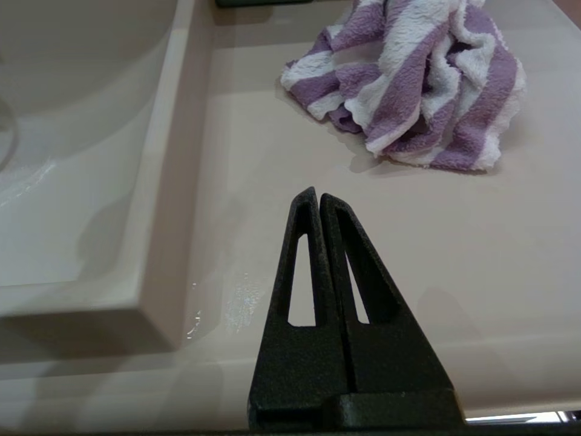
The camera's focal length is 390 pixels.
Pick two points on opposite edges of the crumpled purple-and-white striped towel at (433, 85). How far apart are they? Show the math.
Actual size ≈ 17.1 cm
Opposite edges: (282, 85), (524, 85)
Size in the image = 524 - 282 = 242 px
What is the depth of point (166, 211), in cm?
23.0
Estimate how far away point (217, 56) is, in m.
0.366
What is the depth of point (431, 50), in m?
0.246
